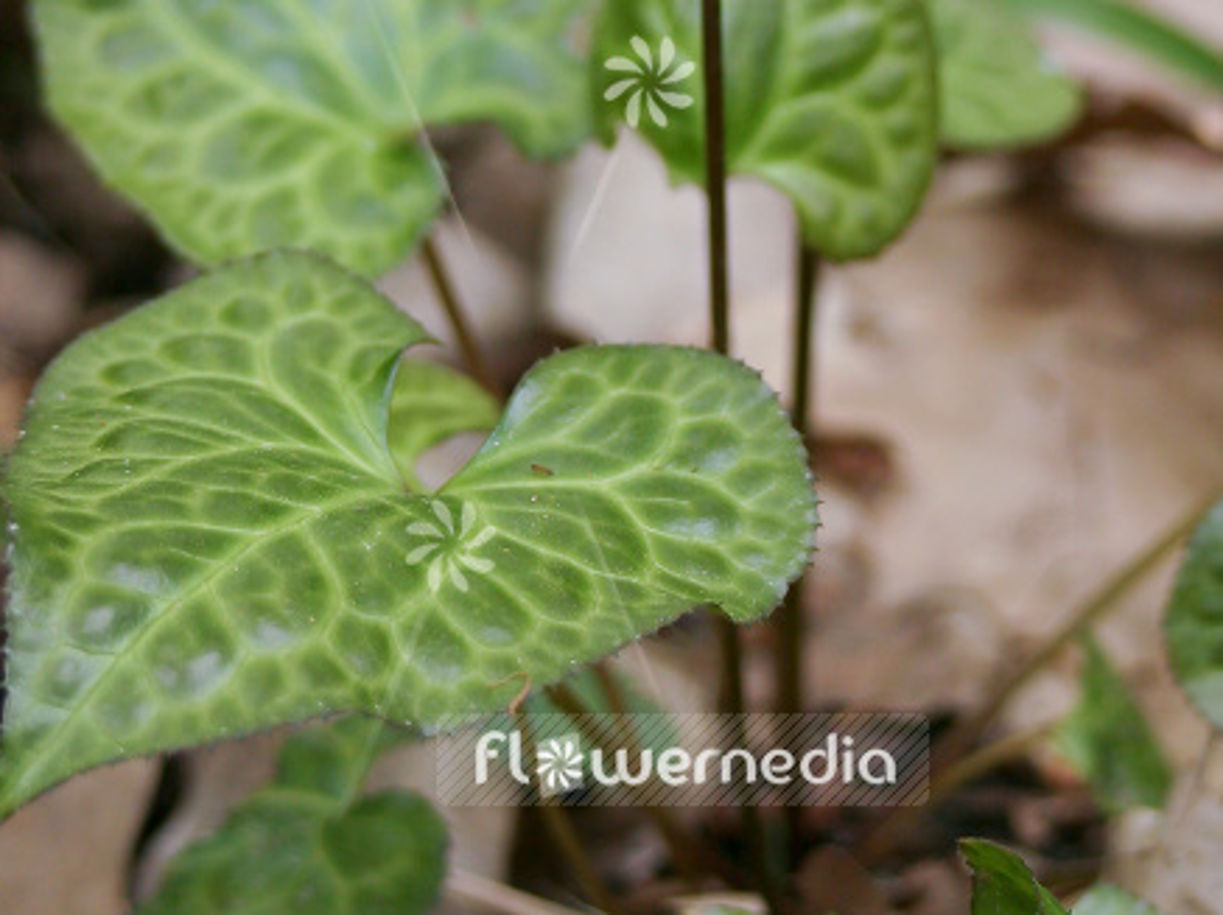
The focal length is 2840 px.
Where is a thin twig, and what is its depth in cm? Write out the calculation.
Location: (1031, 667)
Endpoints: (866, 863), (1216, 493)
Span in pixels = sqrt((1216 - 866)**2 + (863 - 493)**2) = 509 px
Physical span ~ 5.5 cm
Depth = focal length * physical span / span in pixels = 2840 * 5.5 / 509 = 30.7 cm
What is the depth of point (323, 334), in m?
0.246
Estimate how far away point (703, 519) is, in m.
0.232
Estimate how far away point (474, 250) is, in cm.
37.4
